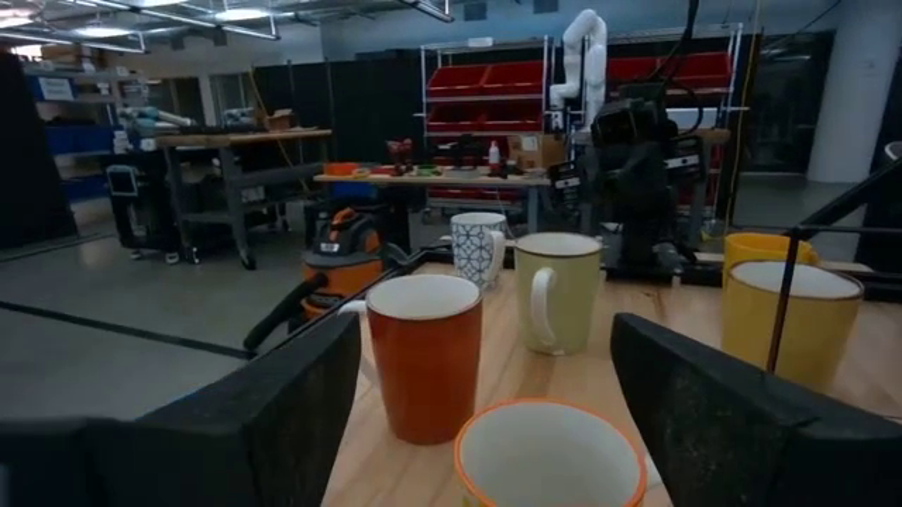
Relative to the gripper's fingertips, the closer of the pale mug at (555,255) and the white mug at (543,457) is the white mug.
Against the white mug at (543,457), in depth from the camera, the white handle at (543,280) is farther.
The white handle is out of line with the gripper, and to fix that it must be moved in the image to the left.
